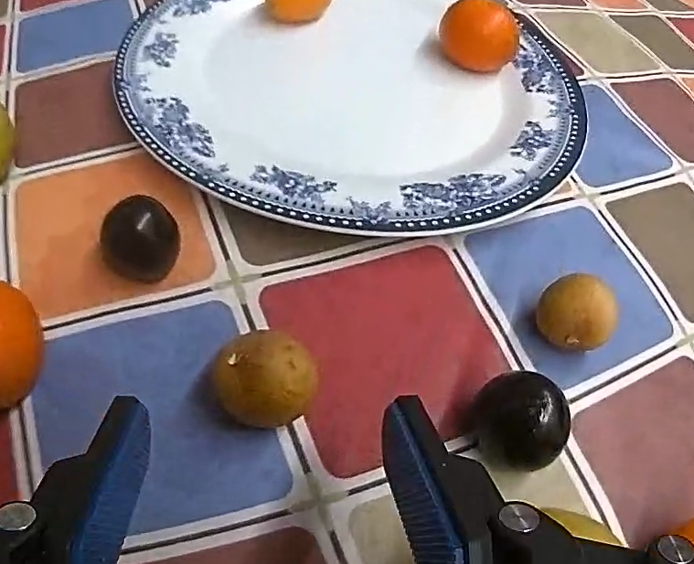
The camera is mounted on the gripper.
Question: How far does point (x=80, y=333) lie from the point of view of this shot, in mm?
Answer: 163 mm.

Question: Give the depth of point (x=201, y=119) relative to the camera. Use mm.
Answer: 212 mm.

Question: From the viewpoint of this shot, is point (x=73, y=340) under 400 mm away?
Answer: Yes.

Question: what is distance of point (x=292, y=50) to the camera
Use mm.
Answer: 255 mm.

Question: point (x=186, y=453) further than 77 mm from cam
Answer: Yes.

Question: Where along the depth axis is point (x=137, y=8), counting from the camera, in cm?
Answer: 27.5 cm.

